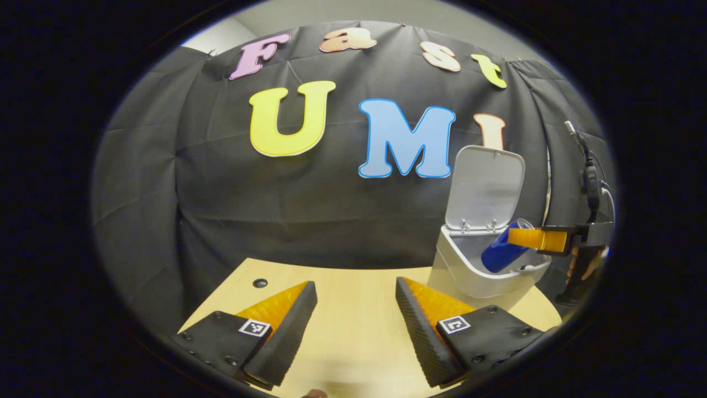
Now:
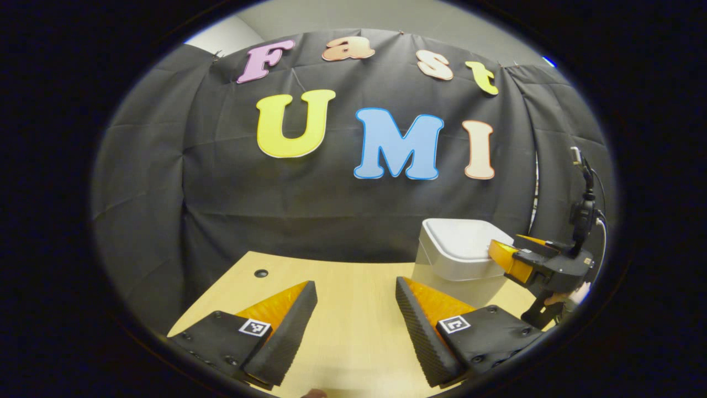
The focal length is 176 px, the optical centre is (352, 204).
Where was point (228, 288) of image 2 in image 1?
[228, 295]
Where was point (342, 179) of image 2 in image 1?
[345, 179]
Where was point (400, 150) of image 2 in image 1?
[410, 145]
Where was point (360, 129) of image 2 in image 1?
[365, 122]
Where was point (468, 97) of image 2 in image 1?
[477, 89]
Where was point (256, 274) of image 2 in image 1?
[255, 283]
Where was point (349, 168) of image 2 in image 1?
[353, 166]
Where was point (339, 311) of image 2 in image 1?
[346, 327]
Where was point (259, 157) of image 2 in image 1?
[253, 157]
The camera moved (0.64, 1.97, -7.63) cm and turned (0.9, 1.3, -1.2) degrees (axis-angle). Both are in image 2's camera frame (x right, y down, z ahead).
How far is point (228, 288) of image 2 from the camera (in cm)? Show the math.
Match in image 1: (228, 295)
Lens distortion: too large to triangulate
Depth by eye: about 45.0 cm
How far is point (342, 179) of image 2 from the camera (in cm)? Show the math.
Match in image 1: (345, 179)
Lens distortion: small
Corrected for the turn = (345, 179) rotated by (-0.9, -1.3, 1.2) degrees = (342, 182)
Disparity in y = 182 - 179 = 3 px, too small to triangulate
Depth by eye: about 71.1 cm
